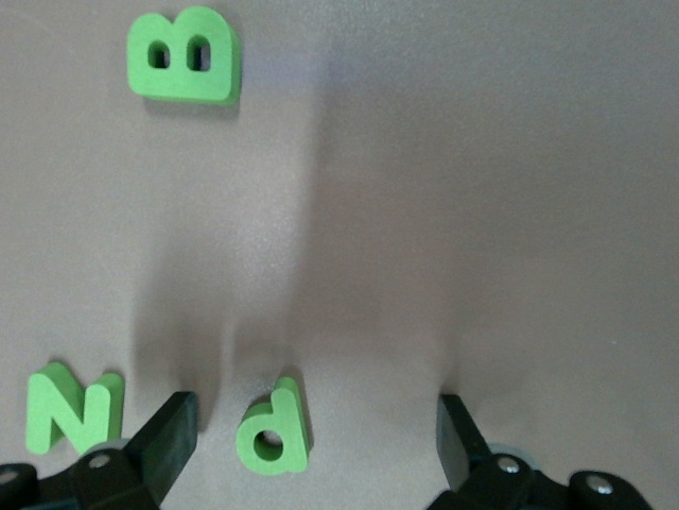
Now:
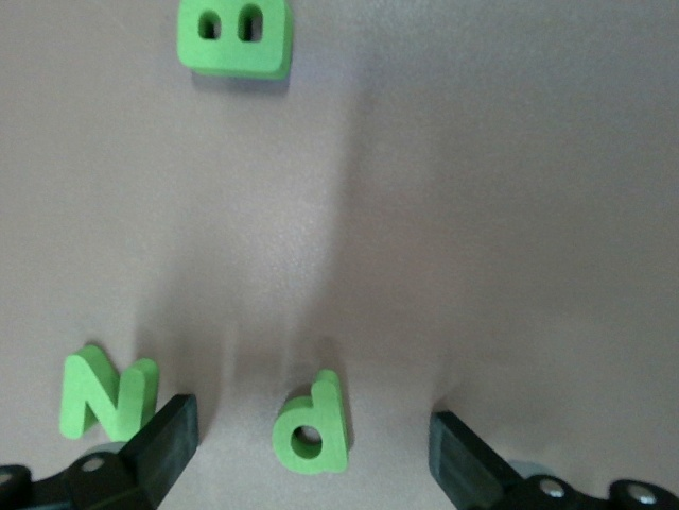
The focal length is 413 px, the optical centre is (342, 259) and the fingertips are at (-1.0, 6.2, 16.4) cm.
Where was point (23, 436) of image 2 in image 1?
out of view
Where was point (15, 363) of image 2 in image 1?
out of view
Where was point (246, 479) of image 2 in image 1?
[214, 483]
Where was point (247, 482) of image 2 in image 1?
[215, 485]
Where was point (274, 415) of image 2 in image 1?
[238, 421]
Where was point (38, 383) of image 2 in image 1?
[2, 401]
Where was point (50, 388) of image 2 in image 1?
[14, 405]
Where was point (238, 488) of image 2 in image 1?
[206, 491]
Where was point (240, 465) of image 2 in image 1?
[207, 470]
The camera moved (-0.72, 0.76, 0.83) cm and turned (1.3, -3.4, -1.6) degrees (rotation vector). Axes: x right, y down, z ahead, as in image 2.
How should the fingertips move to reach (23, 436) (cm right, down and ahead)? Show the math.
Match in image 1: out of view, so can't triangulate
Depth by eye ≈ 15.3 cm
Right of the camera = (x - centre x) · depth / focal length = (23 - 342) · 15.3 / 413 = -11.8 cm
Down from the camera = (y - centre y) · depth / focal length = (436 - 259) · 15.3 / 413 = 6.6 cm
From the fingertips = (right, down, depth) - fingertips = (-11.8, 6.6, 15.3) - (-1.0, 6.2, 16.4) = (-10.8, 0.4, -1.1) cm
Is that point where the fingertips would close? no
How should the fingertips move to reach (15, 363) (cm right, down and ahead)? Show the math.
Match in image 1: out of view, so can't triangulate
Depth by eye ≈ 14.8 cm
Right of the camera ≈ -11.9 cm
Down from the camera ≈ 3.8 cm
From the fingertips = (right, down, depth) - fingertips = (-11.9, 3.8, 14.8) - (-1.0, 6.2, 16.4) = (-10.9, -2.4, -1.6) cm
Is that point where the fingertips would close? no
